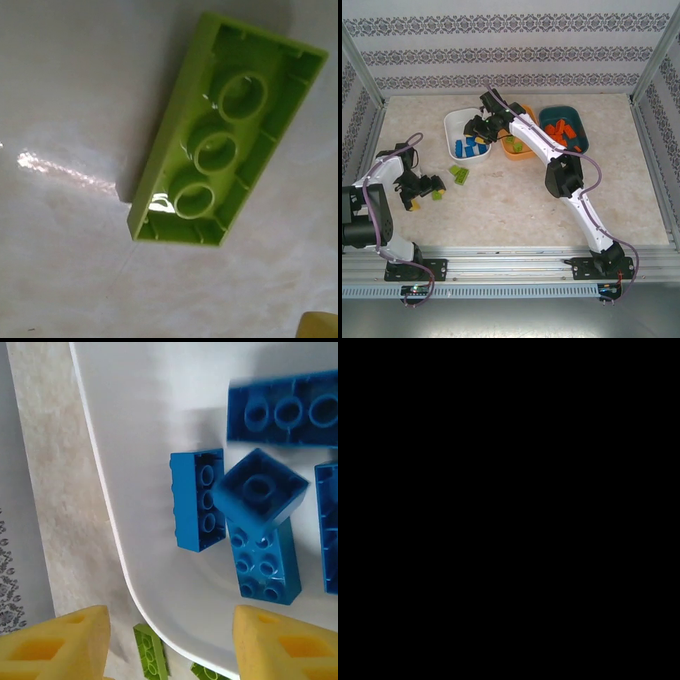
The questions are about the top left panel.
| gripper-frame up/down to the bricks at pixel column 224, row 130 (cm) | up: 4.8 |
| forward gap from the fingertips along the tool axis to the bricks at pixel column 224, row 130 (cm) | 2.2 |
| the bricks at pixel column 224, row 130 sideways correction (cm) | right: 2.5 |
